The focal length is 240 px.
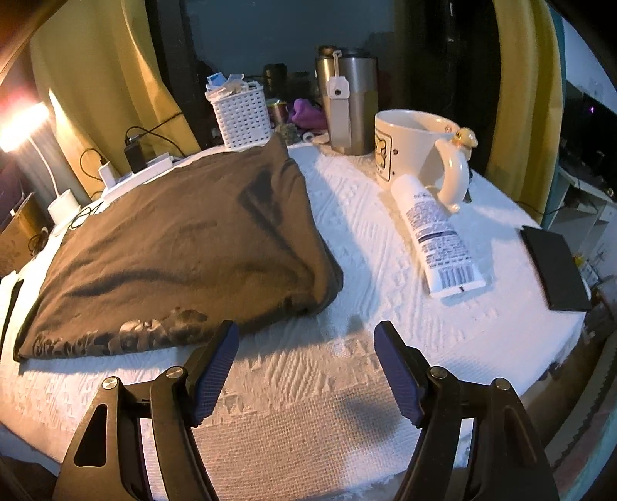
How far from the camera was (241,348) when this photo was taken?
0.148 metres

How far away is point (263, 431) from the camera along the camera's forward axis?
10.9 cm

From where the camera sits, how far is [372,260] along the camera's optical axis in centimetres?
18.2

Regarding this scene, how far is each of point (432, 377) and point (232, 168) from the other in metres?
0.335

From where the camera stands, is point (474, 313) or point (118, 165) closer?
point (474, 313)

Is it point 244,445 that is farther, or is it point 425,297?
point 425,297

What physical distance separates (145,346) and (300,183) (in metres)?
0.216

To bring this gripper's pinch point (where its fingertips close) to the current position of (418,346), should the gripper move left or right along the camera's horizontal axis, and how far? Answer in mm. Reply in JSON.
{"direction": "right", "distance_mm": 69}

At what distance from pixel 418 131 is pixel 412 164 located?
0.036m

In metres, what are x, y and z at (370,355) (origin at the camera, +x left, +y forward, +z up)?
(-0.039, 0.133, -0.055)

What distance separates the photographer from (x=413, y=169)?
20.4cm

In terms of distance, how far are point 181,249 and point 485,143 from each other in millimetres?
823

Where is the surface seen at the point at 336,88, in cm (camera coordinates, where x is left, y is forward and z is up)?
(-3.8, 23.2, 21.7)

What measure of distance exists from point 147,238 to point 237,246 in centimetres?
13.8

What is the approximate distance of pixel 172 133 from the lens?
1.325 feet

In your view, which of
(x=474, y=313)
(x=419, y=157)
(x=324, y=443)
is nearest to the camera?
(x=324, y=443)

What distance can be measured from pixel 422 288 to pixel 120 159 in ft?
2.082

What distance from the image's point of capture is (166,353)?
0.146m

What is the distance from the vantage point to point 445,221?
16.6 cm

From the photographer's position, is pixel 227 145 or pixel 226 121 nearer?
pixel 226 121

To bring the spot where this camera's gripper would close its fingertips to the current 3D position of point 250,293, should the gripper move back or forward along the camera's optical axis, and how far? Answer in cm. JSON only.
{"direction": "forward", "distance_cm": 3.5}

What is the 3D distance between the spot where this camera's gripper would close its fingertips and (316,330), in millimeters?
23

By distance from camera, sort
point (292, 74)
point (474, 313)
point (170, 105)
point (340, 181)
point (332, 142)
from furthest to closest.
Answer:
point (292, 74) → point (170, 105) → point (332, 142) → point (340, 181) → point (474, 313)

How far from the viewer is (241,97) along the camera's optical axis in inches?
12.97

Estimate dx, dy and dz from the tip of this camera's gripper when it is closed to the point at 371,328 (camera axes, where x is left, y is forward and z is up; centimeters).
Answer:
(-4.1, 1.6, -0.5)

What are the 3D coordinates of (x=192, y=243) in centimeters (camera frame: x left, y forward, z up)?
(10.9, 21.0, 2.0)

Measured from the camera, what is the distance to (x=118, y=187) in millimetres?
378
